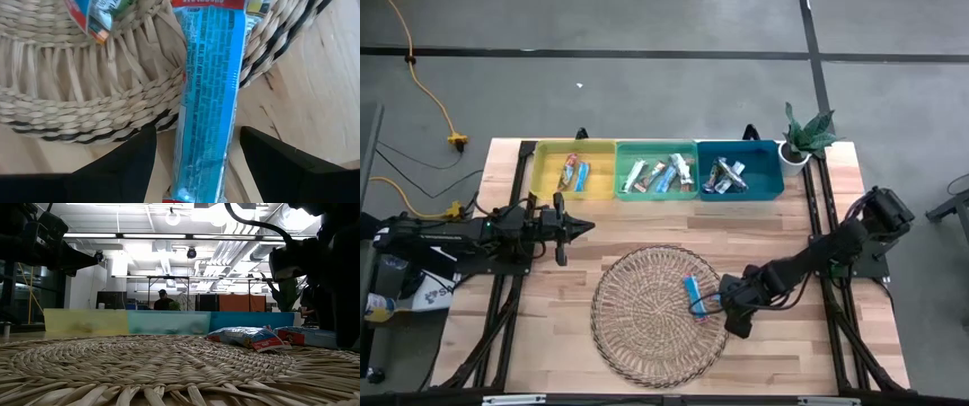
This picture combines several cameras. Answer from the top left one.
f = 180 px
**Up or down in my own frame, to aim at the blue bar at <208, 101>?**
up

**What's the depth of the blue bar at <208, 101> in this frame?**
3.3in

